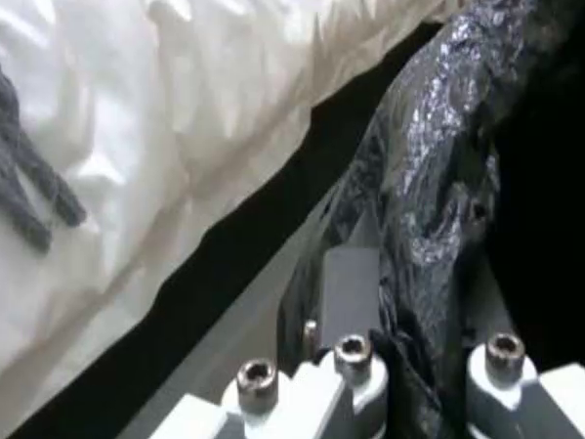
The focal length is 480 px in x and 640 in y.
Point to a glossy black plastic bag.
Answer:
(569, 132)

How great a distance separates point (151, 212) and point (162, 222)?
0.023 metres

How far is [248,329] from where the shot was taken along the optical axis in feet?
1.866

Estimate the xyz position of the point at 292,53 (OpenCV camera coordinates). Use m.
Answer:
(0.001, -0.147, 0.574)

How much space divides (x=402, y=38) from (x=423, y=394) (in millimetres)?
935

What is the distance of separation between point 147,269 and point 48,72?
140mm

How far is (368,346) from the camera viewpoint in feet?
0.300

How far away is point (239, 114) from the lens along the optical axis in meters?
0.517

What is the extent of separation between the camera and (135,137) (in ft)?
1.397

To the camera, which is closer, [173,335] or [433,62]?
[433,62]

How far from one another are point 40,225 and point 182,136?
5.80 inches

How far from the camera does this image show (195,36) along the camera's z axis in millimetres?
474

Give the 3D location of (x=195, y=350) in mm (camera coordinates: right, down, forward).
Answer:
(-104, 107, 531)

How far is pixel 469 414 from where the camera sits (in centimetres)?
8.9

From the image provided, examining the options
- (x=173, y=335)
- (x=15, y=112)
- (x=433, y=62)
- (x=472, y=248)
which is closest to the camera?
(x=472, y=248)

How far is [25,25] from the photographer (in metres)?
0.375

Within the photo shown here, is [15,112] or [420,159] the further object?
[15,112]

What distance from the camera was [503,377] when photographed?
0.278ft
